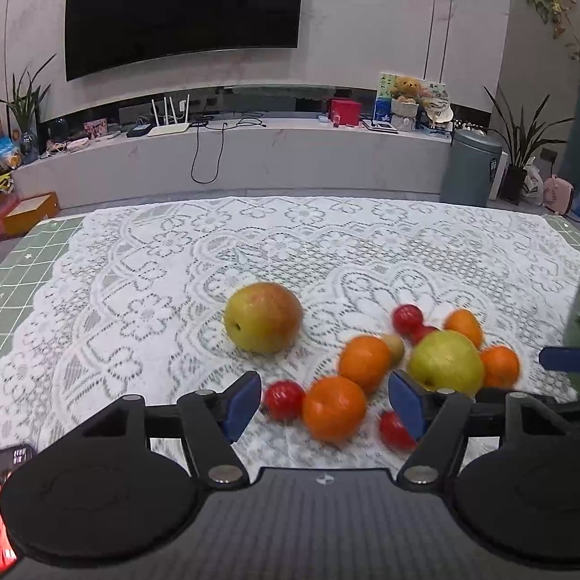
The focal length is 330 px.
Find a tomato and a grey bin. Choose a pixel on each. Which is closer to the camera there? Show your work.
Tomato: pixel (283, 399), depth ≈ 22.6 cm
Grey bin: pixel (472, 165), depth ≈ 134.3 cm
Depths: 22.6 < 134.3
Closer to the camera: tomato
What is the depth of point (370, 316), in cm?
32.9
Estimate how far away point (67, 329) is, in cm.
27.6
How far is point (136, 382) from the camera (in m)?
0.246
